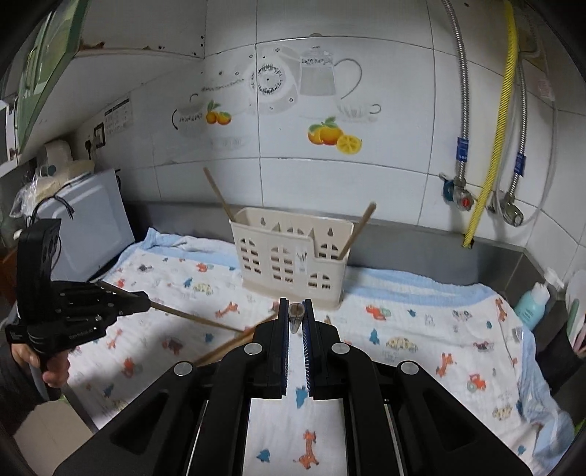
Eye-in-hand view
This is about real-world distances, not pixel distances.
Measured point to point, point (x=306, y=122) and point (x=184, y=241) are 42 centimetres apart.
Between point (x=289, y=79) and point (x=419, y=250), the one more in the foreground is point (x=289, y=79).
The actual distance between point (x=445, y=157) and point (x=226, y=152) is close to 45 centimetres.
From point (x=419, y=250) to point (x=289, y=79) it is 42 centimetres.
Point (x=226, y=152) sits 44 centimetres from the camera.
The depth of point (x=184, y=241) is 55 centimetres.
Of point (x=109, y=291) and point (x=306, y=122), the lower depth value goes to point (x=109, y=291).
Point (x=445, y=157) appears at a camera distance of 32 centimetres.
